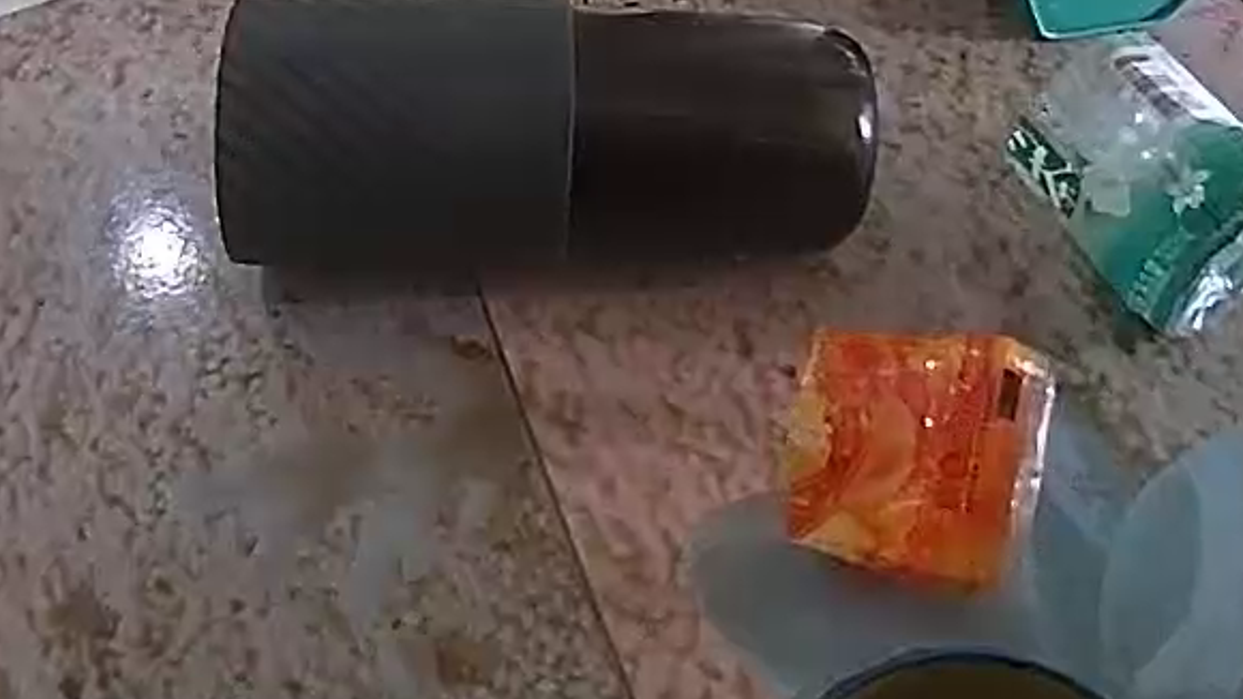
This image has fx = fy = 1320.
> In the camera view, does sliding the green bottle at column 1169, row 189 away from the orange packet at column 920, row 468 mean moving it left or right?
right
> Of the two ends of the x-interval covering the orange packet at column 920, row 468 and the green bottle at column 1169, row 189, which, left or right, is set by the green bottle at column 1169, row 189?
right
